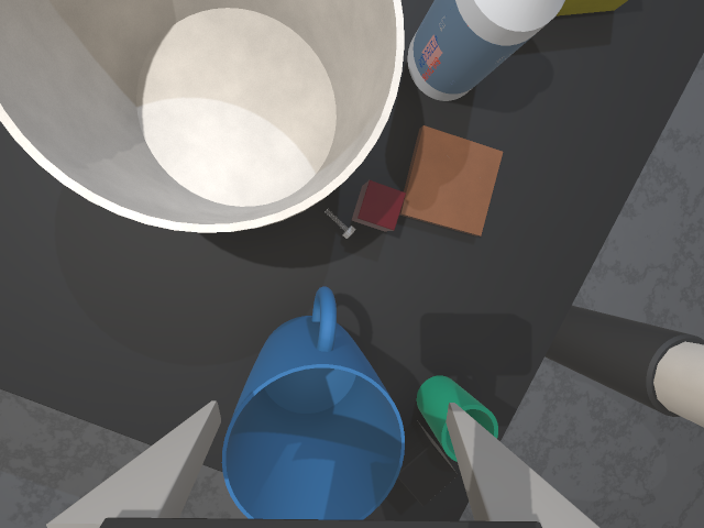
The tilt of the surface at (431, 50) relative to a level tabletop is 90 degrees.
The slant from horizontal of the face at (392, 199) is 0 degrees.
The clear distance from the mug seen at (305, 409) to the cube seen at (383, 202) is 2.5 inches.
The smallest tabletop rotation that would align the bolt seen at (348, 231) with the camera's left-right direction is 43 degrees.
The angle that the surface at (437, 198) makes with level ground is 0 degrees.
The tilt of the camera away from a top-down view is 10 degrees.
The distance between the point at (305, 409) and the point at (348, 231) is 6.5 inches.
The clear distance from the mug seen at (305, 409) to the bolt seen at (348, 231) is 2.2 inches.
